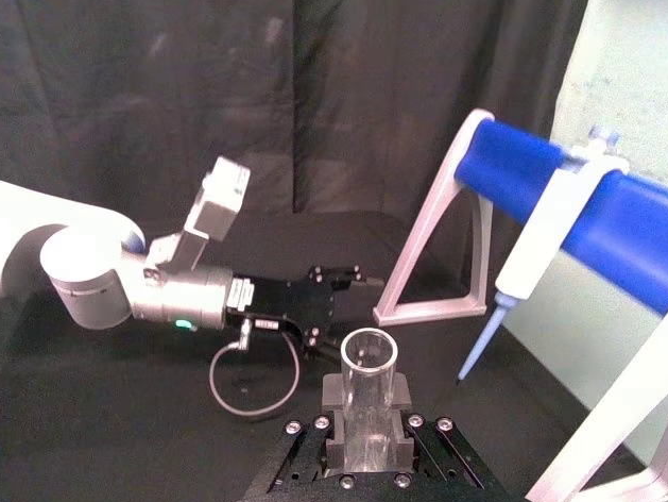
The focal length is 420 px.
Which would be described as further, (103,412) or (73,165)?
(73,165)

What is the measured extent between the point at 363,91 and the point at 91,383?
61.1 cm

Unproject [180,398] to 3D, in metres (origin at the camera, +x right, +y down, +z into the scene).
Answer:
(-0.155, 0.148, 0.419)

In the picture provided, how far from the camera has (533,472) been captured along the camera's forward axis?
388 mm

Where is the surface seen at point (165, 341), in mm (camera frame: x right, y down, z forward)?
(-197, 106, 485)

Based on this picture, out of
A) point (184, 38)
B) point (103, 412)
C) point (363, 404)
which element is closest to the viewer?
point (363, 404)

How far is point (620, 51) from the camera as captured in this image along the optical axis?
0.670 meters

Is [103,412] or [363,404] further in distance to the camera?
[103,412]

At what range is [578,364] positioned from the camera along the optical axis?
2.644ft

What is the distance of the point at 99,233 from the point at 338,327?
300 mm

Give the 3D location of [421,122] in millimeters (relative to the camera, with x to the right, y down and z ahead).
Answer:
(166, -244, 796)

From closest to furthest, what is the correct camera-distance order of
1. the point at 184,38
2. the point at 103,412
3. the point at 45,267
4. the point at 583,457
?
the point at 583,457 < the point at 45,267 < the point at 103,412 < the point at 184,38

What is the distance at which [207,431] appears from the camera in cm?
39.0

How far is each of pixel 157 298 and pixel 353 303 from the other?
0.956 ft

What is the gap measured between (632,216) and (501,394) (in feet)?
0.851

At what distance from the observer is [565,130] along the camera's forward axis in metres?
0.780

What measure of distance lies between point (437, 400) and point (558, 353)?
531 mm

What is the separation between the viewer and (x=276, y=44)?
665mm

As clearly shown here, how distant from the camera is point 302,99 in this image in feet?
2.386

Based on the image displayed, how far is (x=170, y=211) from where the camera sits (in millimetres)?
765

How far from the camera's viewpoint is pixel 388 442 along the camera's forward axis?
0.465 feet

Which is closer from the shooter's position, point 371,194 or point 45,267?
point 45,267

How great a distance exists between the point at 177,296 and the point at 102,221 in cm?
10.1
